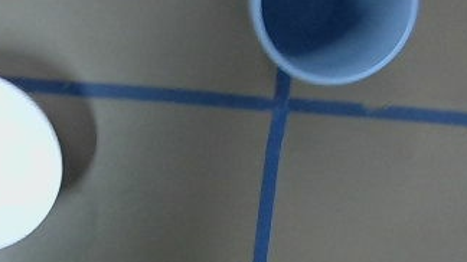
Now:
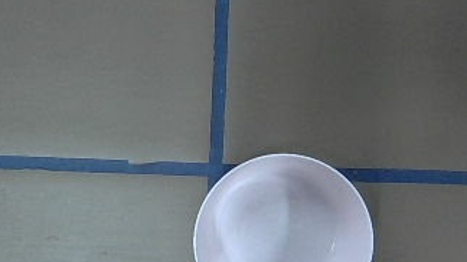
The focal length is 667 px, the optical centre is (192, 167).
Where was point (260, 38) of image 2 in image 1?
out of view
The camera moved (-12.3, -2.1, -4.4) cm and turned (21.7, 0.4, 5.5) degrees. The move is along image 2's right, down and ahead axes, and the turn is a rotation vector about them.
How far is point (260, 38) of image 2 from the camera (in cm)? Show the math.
Same point in image 1: out of view, so can't triangulate
Estimated depth ≈ 48.3 cm
